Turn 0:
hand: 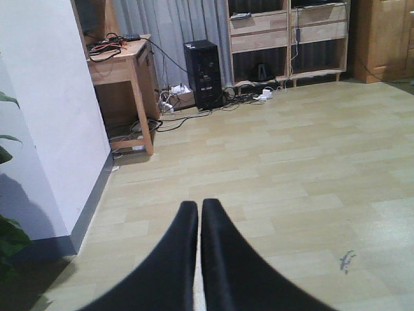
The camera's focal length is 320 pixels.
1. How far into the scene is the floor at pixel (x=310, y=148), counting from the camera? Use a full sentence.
Along the camera's viewing axis, the floor at pixel (x=310, y=148) is 2.10 m out.
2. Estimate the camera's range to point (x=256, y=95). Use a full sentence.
Point (x=256, y=95) sits 3.24 m from the camera.
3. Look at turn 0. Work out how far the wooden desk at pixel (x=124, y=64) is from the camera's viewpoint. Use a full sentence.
The camera sees the wooden desk at pixel (x=124, y=64) at a depth of 2.07 m.
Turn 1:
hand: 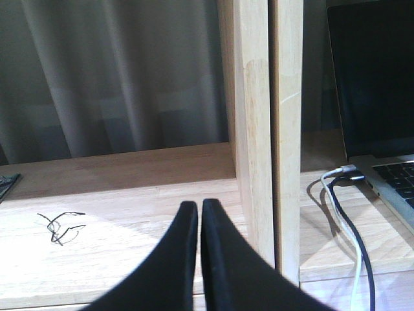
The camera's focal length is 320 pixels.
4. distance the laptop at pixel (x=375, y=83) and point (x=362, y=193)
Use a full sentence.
The real-world distance between the laptop at pixel (x=375, y=83) and point (x=362, y=193) is approximately 0.16 m.
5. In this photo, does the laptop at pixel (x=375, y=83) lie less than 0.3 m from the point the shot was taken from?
no
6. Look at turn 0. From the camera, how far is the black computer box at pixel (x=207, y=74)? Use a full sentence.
The black computer box at pixel (x=207, y=74) has a depth from the camera of 2.93 m.
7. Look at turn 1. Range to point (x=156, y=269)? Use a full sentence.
The camera sees point (x=156, y=269) at a depth of 0.07 m.
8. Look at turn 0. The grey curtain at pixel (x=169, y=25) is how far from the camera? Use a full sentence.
The grey curtain at pixel (x=169, y=25) lies at roughly 3.40 m from the camera.
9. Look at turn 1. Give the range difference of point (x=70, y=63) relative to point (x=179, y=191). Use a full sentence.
Along the optical axis, point (x=70, y=63) is offset behind point (x=179, y=191) by 0.14 m.
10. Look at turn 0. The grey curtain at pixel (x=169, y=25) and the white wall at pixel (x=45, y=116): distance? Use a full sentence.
The 3D distance between the grey curtain at pixel (x=169, y=25) and the white wall at pixel (x=45, y=116) comes to 2.35 m.
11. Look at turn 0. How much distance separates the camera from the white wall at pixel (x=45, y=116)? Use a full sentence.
In camera coordinates, the white wall at pixel (x=45, y=116) has a depth of 1.36 m.
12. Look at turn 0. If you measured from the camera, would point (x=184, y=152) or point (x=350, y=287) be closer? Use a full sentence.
Comparing point (x=184, y=152) with point (x=350, y=287), the nearer to the camera is point (x=350, y=287).
